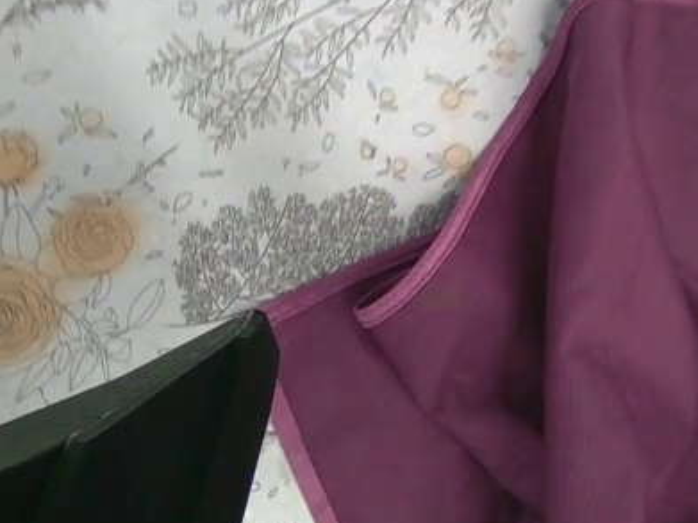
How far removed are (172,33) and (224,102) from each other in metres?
0.032

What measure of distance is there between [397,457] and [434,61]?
162mm

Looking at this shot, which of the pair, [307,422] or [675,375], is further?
[307,422]

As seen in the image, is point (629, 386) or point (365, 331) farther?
point (365, 331)

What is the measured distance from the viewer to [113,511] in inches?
3.83

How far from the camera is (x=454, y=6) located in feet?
1.032

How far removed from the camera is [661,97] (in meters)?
0.321

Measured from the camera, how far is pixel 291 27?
309 mm

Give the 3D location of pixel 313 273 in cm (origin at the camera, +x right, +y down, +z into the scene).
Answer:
(-1.3, 0.5, 31.1)

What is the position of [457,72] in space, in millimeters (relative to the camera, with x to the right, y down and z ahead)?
(45, -79, 315)

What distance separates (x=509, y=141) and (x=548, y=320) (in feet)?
0.269

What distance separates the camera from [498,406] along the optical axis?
1.001ft

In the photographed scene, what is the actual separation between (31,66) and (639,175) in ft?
0.748

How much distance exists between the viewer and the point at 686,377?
0.934 ft

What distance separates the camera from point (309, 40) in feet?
1.016

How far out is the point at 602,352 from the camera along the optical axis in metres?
0.272

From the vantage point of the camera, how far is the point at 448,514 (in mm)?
315

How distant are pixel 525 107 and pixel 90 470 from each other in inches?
10.25

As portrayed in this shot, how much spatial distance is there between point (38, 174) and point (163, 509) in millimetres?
221

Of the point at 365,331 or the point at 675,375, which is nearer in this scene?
the point at 675,375

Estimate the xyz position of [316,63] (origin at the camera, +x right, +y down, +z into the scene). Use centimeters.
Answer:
(-1.2, -7.9, 31.0)
